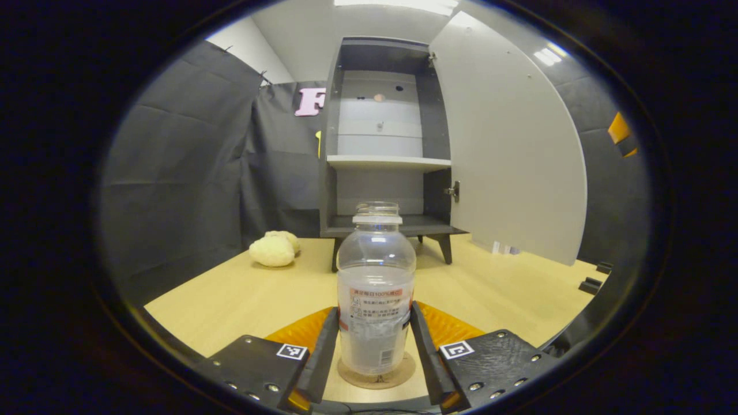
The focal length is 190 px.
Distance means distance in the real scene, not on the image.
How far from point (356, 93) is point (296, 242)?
30.54 inches

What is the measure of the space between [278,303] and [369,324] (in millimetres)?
321

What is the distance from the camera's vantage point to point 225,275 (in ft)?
1.298

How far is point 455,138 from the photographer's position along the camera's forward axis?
45.3cm

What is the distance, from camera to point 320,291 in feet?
1.283

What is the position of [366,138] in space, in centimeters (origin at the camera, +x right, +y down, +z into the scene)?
(-0.4, -33.5, 72.3)

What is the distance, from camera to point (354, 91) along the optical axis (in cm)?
68.6

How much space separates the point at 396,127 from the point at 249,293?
2.831 feet

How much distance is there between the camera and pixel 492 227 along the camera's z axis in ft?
1.019

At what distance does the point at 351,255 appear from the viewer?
13.1 cm

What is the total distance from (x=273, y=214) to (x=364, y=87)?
96.2 centimetres

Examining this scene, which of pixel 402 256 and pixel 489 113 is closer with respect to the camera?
pixel 402 256

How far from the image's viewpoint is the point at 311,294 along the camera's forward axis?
378mm

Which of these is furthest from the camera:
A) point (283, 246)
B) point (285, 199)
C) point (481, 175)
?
point (285, 199)

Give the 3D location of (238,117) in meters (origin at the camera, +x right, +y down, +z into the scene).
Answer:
(-0.906, -0.727, 0.894)

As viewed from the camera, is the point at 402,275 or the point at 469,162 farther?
the point at 469,162

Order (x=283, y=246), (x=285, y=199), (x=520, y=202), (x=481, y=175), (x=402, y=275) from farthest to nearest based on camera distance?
1. (x=285, y=199)
2. (x=283, y=246)
3. (x=481, y=175)
4. (x=520, y=202)
5. (x=402, y=275)

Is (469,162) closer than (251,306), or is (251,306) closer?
(251,306)

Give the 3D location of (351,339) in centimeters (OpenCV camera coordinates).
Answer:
(-1.3, 12.0, 11.3)

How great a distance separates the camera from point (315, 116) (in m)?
1.096

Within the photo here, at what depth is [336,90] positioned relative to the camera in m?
0.540

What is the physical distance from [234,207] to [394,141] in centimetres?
103.0

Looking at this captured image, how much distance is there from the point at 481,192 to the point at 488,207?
4.7 centimetres
